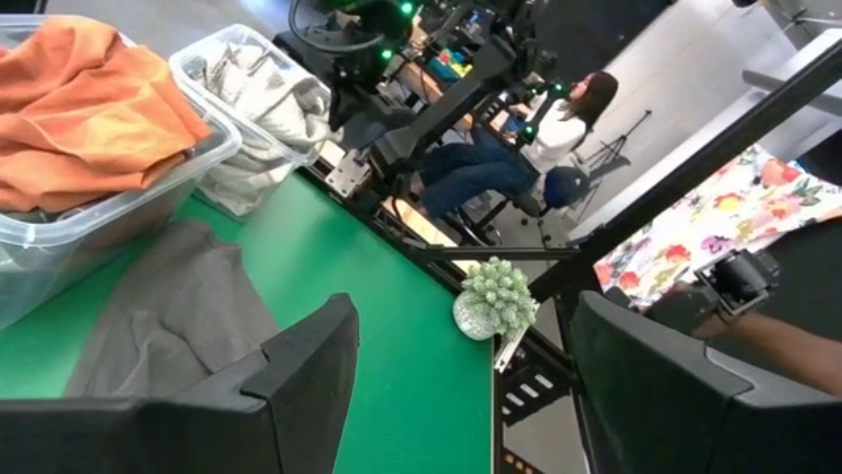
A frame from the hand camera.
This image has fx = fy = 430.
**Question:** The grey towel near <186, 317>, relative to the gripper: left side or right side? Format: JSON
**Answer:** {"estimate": "left"}

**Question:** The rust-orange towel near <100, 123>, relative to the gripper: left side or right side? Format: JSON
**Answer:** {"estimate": "left"}

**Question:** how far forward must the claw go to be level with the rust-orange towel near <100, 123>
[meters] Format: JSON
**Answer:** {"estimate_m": 0.252}

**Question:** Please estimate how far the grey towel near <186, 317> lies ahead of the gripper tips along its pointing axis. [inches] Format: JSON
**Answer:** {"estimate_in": 11.7}

